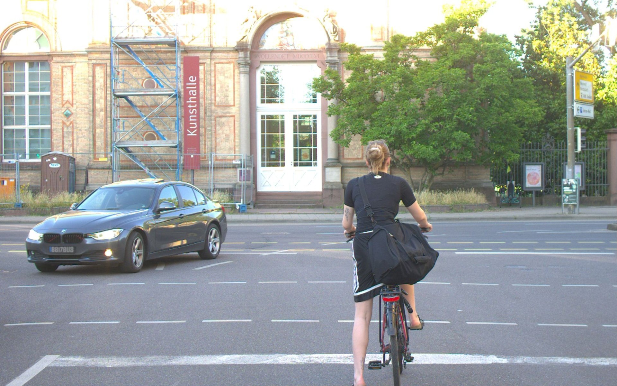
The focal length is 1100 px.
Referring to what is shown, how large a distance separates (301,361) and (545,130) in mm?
40628

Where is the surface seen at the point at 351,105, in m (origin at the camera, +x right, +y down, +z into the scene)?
(1.70, -3.14, 41.52)

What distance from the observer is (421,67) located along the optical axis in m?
44.7

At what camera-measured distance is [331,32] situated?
44208 mm

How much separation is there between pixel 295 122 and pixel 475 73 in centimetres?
770

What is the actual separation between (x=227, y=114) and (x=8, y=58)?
31.4ft

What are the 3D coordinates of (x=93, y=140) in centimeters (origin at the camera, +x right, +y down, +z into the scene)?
(-881, -199, 4564)

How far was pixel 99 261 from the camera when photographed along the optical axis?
17.1 meters

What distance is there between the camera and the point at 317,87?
45.2m

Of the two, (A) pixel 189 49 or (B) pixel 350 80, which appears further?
(A) pixel 189 49

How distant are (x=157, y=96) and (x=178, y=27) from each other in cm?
294

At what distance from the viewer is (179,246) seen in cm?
1849

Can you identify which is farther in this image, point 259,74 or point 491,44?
point 259,74

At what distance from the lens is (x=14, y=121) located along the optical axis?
152 ft

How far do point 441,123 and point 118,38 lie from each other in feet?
44.7

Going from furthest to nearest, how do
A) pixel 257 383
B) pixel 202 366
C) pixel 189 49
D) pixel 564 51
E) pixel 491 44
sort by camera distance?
pixel 564 51, pixel 189 49, pixel 491 44, pixel 202 366, pixel 257 383

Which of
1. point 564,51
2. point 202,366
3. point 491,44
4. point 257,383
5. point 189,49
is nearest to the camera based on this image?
point 257,383

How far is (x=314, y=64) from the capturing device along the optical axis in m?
45.1

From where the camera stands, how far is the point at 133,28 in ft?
147

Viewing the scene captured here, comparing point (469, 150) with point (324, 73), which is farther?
point (324, 73)

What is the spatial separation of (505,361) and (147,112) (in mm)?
36959

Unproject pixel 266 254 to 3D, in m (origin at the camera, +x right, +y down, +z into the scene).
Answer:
(-0.76, 1.24, 20.95)

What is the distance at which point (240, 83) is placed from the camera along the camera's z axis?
4481cm
